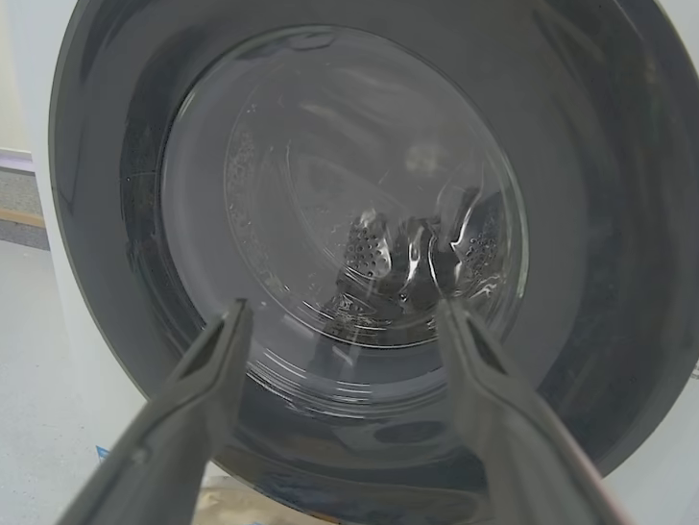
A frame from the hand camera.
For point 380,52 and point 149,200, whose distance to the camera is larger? Point 149,200 is farther.
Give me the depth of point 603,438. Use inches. It's roughly 11.2 in from the lens.
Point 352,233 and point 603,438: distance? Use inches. About 8.5 in, straight-line.
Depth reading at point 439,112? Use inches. Roughly 11.7 in from the viewpoint.
